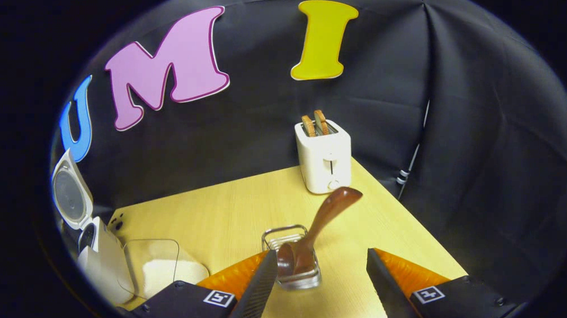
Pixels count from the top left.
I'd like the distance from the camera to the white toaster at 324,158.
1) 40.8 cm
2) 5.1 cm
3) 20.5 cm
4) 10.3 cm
1
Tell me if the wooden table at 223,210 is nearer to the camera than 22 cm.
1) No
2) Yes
1
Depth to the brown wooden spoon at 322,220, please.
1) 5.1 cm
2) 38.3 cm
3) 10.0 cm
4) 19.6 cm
4
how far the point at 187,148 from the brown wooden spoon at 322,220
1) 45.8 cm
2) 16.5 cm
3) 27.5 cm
1
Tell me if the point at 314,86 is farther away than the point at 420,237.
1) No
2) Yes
2
